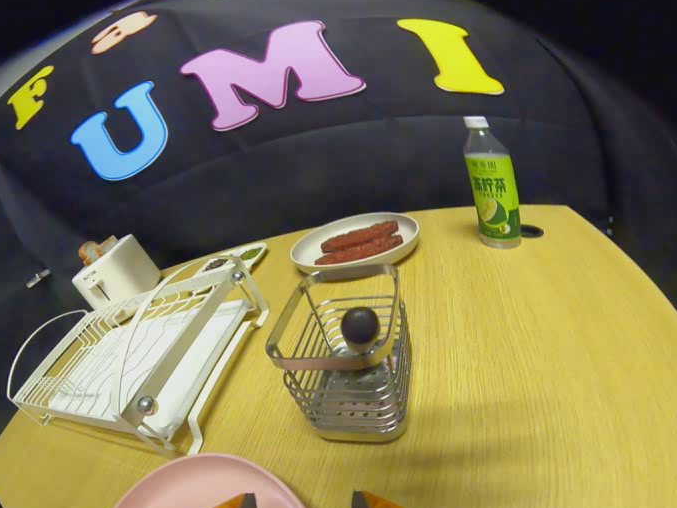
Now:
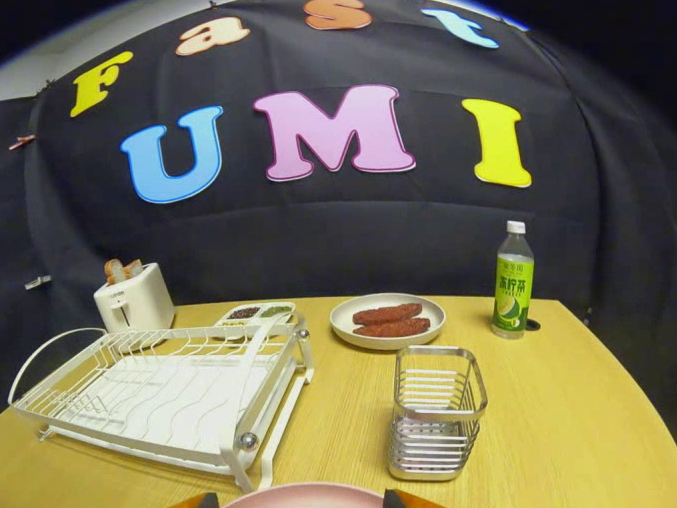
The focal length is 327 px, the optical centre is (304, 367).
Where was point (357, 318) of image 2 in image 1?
[325, 247]
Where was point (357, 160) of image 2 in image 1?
[301, 93]
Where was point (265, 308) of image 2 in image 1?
[238, 254]
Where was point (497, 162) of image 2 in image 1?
[458, 73]
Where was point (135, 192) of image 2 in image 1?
[98, 176]
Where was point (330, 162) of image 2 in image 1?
[273, 100]
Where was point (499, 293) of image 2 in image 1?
[478, 197]
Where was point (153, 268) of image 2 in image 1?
[125, 240]
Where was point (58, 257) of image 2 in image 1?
[52, 251]
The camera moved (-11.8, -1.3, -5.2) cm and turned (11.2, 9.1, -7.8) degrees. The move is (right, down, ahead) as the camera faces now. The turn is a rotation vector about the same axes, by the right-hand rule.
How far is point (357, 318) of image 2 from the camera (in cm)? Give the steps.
In image 1: (325, 247)
Lens distortion: too large to triangulate
Depth by eye ≈ 56.1 cm
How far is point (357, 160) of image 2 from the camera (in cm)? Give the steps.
In image 1: (301, 93)
Lens distortion: too large to triangulate
Depth by eye ≈ 56.6 cm
